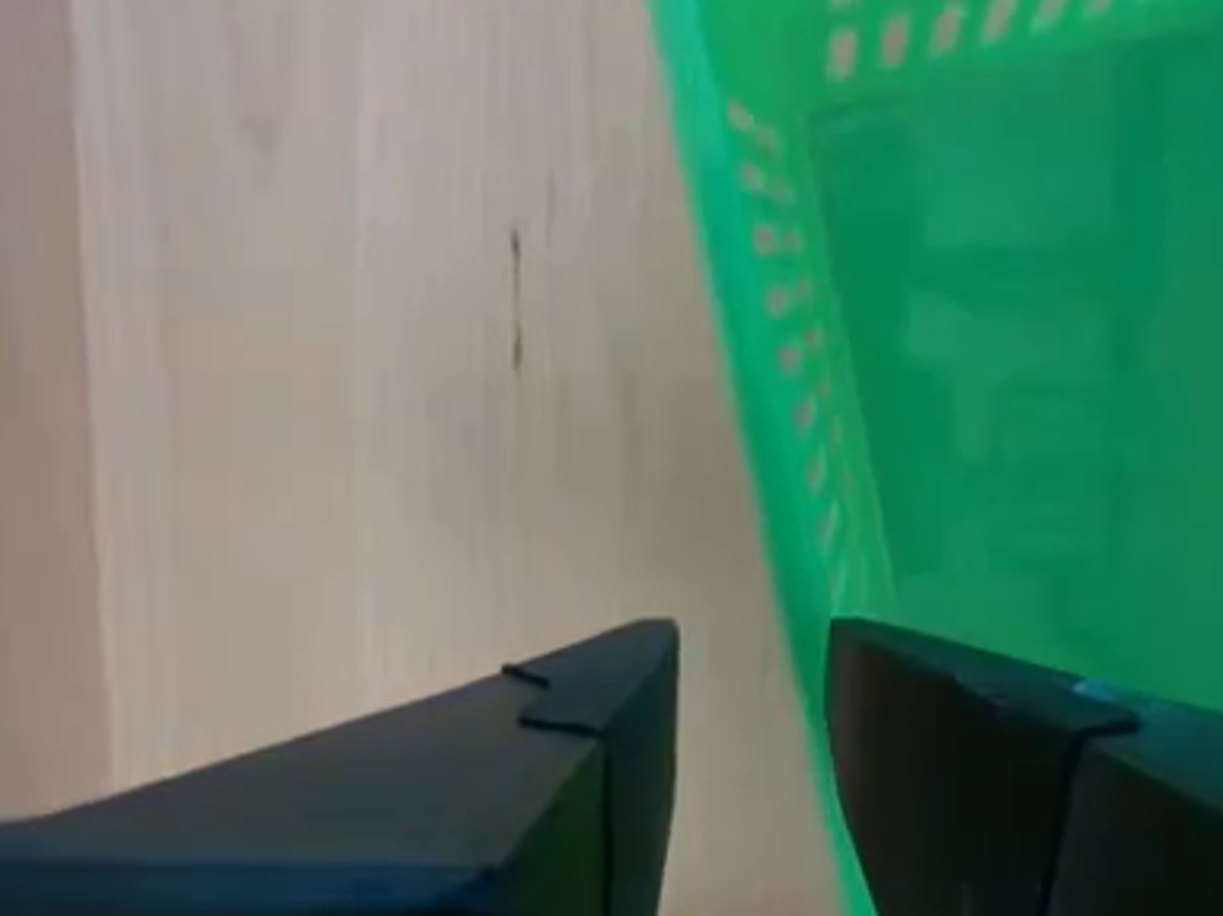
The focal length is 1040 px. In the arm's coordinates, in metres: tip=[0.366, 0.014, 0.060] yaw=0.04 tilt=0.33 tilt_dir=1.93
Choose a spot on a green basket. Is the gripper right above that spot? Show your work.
Green basket: pixel (1186, 202)
Where the gripper would land: (763, 597)
Offset right in the image ~ 0.065 m
Offset up in the image ~ 0.062 m
Image right, in the arm's axes = (cos(yaw), sin(yaw)) = (cos(0.04), sin(0.04)) = (0.999, 0.040)
Image up, in the arm's axes = (-sin(yaw), cos(yaw)) = (-0.040, 0.999)
Move = offset right * image right + offset up * image up = 0.065 * (0.999, 0.040) + 0.062 * (-0.040, 0.999) = (0.062, 0.065) m
New position = tip + move = (0.366, 0.014) + (0.062, 0.065) = (0.428, 0.079) m
Distance to move = sqrt(0.062**2 + 0.065**2) = 0.090 m
Lined up (within 0.02 m)? 0.090 >= 0.02, so no
